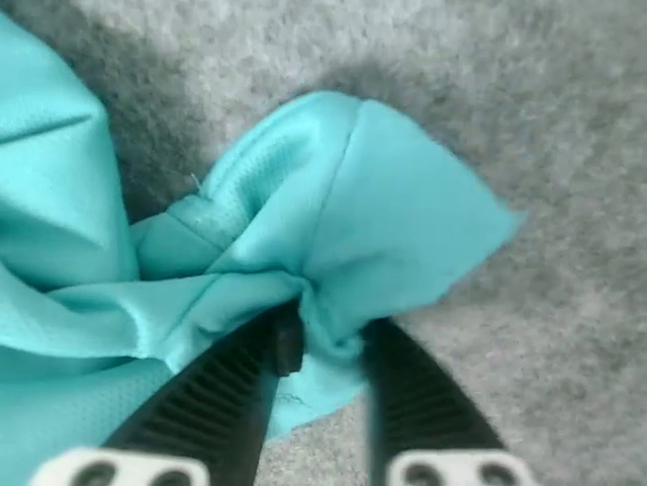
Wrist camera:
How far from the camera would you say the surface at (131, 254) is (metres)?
0.118

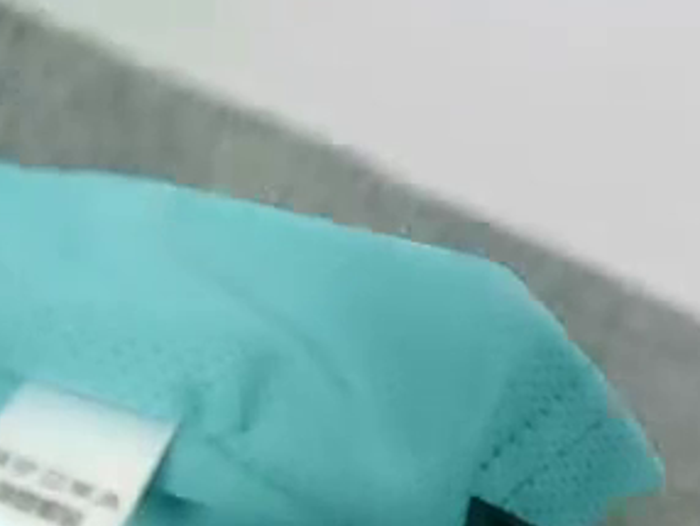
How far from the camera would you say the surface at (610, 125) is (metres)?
0.304

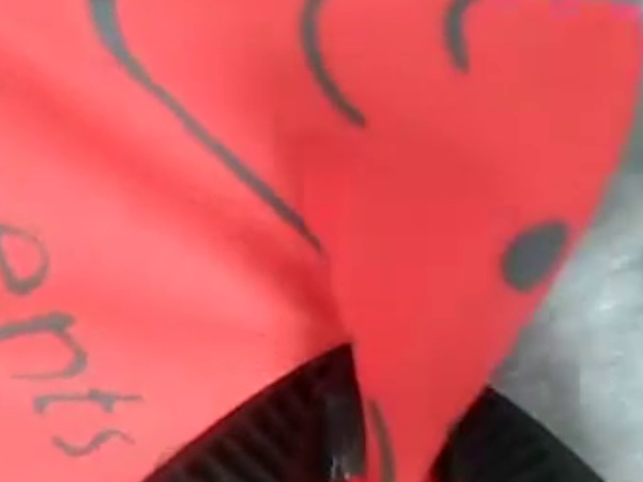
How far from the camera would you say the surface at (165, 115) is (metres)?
0.125

